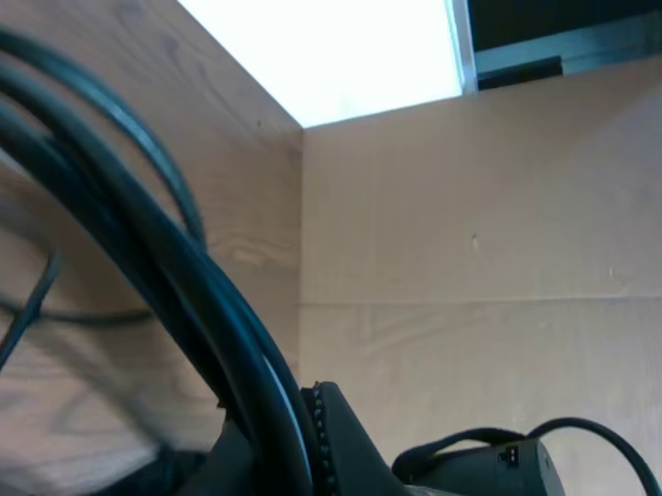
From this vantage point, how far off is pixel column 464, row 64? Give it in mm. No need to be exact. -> 837 mm
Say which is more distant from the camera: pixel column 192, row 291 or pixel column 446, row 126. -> Pixel column 446, row 126
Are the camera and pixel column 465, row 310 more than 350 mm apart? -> Yep
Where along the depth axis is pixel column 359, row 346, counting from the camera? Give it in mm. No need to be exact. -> 918 mm
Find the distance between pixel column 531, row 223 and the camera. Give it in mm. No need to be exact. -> 841 mm
